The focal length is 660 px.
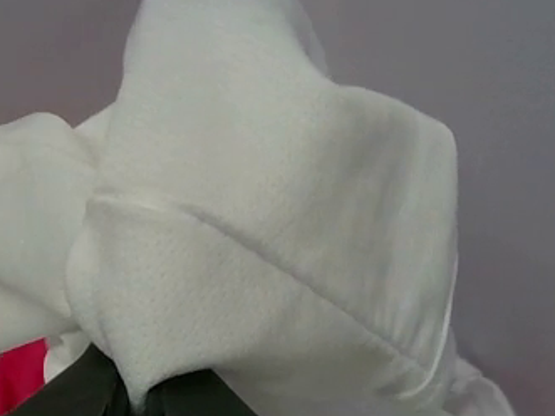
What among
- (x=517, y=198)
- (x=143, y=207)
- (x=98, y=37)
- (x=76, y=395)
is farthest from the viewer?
(x=98, y=37)

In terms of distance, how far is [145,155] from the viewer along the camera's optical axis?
0.369 ft

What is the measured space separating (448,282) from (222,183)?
0.185ft

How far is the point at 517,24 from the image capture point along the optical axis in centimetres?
20.6

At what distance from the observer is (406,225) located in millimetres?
137

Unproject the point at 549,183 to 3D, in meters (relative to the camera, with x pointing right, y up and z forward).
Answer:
(0.088, 0.008, 0.230)

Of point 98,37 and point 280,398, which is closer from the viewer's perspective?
point 280,398

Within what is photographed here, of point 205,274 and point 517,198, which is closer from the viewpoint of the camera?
point 205,274

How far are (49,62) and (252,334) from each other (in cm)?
22.2

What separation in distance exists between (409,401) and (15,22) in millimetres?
218

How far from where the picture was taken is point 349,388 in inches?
4.97

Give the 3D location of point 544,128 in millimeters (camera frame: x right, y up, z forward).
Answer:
(81, 24, 218)

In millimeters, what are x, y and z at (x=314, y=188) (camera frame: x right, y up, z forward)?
(6, 3, 121)

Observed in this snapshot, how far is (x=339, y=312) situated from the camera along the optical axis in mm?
119

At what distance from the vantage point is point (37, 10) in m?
0.265

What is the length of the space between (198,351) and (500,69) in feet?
0.525

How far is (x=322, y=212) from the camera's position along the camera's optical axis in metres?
0.121

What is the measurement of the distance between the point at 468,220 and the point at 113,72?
173mm

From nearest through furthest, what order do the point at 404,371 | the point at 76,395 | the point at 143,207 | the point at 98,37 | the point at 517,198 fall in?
1. the point at 76,395
2. the point at 143,207
3. the point at 404,371
4. the point at 517,198
5. the point at 98,37

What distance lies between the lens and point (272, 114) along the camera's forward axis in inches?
4.77

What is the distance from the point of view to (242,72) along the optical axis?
123 millimetres

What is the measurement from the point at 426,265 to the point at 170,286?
5.9cm

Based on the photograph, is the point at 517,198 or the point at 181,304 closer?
the point at 181,304
